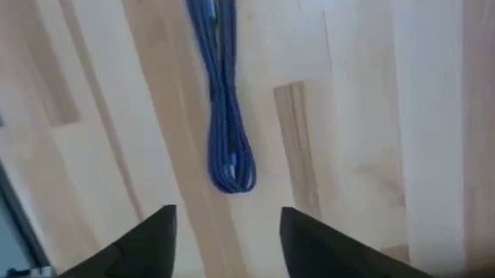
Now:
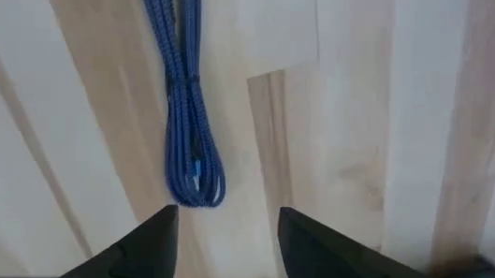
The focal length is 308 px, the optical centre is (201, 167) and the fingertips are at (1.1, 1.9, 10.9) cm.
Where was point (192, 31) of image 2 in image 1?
[229, 52]
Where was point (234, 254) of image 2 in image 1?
[267, 240]
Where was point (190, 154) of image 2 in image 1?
[228, 149]
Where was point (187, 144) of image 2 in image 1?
[225, 139]
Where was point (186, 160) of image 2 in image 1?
[224, 153]
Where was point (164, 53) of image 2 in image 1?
[208, 68]
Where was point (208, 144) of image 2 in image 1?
[242, 141]
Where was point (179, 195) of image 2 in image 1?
[219, 182]
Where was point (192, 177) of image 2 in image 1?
[229, 166]
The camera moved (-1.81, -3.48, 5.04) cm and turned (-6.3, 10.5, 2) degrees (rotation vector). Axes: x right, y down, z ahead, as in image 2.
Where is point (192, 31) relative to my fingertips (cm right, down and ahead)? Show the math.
In image 1: (229, 52)
Lens distortion: small
Corrected for the turn = (229, 52) rotated by (6.3, -10.5, -2) degrees = (167, 11)
Shift in x = 167 - 192 = -25 px
Pixels from centre = 167 - 201 = -34 px
Depth = (focal length × move right - pixels from centre × move ahead) / shift = (308 × (-1.81) - (-34) × 5.04) / (-25) = (-557.48 - (-171.36)) / (-25) = -386.12 / (-25) = 15.4 cm
Right of the camera = (x - centre x) × depth / focal length = (192 - 201) × 15.4 / 308 = -0.4 cm
Down from the camera = (y - centre y) × depth / focal length = (31 - 167) × 15.4 / 308 = -6.8 cm
From the fingertips = (right, down, depth) - fingertips = (-0.4, -6.8, 15.4) - (1.1, 1.9, 10.9) = (-1.5, -8.7, 4.5) cm
Between the fingers? no
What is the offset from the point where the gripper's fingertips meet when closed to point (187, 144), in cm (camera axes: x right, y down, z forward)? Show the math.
In image 1: (225, 139)
Lens distortion: small
Corrected for the turn = (225, 139) rotated by (6.3, -10.5, -2) degrees = (167, 104)
Shift in y = 104 - 144 = -40 px
Pixels from centre = 104 - 167 = -63 px
Depth = (focal length × move down - pixels from centre × move ahead) / shift = (308 × (-3.48) - (-63) × 5.04) / (-40) = (-1071.84 - (-317.52)) / (-40) = -754.32 / (-40) = 18.9 cm
Right of the camera = (x - centre x) × depth / focal length = (187 - 201) × 18.9 / 308 = -0.9 cm
Down from the camera = (y - centre y) × depth / focal length = (144 - 167) × 18.9 / 308 = -1.4 cm
From the fingertips = (right, down, depth) - fingertips = (-0.9, -1.4, 18.9) - (1.1, 1.9, 10.9) = (-2.0, -3.3, 8.0) cm
Between the fingers? no
